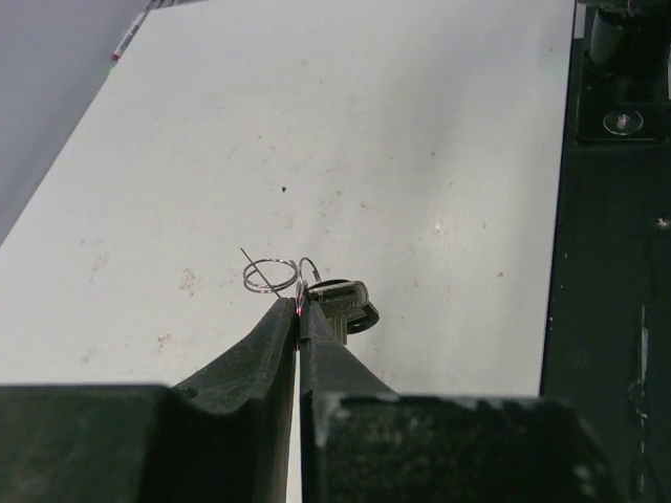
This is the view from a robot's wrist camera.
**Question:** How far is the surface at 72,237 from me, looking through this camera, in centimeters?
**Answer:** 58.8

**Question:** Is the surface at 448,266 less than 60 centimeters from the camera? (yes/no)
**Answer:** Yes

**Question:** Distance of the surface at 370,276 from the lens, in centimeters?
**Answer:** 42.6

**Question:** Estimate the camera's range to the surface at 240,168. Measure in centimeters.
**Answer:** 55.4

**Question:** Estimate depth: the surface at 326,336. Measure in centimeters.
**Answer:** 10.8

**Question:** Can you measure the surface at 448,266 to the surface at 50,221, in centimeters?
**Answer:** 54.8

